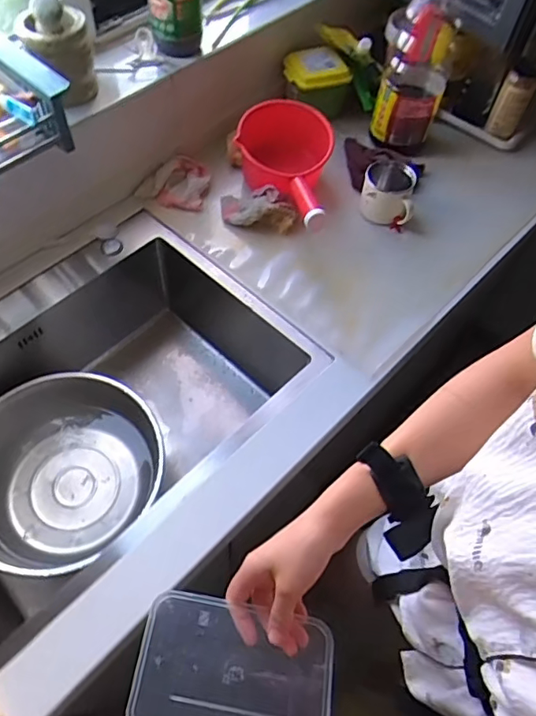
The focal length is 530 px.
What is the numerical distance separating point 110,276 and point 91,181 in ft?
0.590

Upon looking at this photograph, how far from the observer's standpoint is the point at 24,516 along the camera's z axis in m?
0.838

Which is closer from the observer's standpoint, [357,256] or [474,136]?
[357,256]

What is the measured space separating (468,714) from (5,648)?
489mm

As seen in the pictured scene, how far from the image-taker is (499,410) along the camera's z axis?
0.445m

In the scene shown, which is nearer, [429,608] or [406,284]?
[429,608]

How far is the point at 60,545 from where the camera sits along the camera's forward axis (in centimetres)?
80.7

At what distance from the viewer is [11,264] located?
937 millimetres

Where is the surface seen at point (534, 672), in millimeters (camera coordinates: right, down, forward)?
(162, 192, 329)

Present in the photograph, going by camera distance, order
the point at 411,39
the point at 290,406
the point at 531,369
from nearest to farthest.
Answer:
the point at 531,369, the point at 290,406, the point at 411,39

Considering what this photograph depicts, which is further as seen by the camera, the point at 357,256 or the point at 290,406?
the point at 357,256

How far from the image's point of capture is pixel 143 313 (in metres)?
1.093

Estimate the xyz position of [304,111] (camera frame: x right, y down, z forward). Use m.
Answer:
(0.068, -0.462, 1.005)

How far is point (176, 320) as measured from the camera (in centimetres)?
107.1

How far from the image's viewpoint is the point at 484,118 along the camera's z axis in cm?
114.9

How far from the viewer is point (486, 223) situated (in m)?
1.145

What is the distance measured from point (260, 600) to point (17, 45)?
80.0 centimetres

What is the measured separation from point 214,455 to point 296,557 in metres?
0.300

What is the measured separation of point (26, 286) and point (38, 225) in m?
0.151

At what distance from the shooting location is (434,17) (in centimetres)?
93.2

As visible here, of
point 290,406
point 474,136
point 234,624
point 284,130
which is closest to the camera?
point 234,624

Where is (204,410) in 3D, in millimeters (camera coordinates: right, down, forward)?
(-124, 101, 1020)

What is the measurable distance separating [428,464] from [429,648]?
7.23 inches
